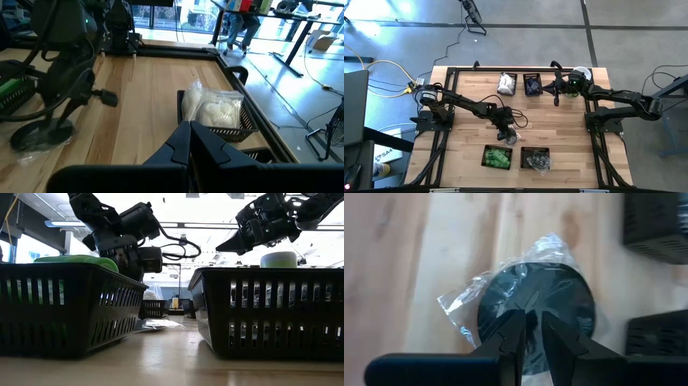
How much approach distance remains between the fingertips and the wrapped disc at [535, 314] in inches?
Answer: 0.4 inches
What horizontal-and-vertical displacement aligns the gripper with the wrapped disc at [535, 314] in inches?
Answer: right: 0.1 inches; up: 0.0 inches
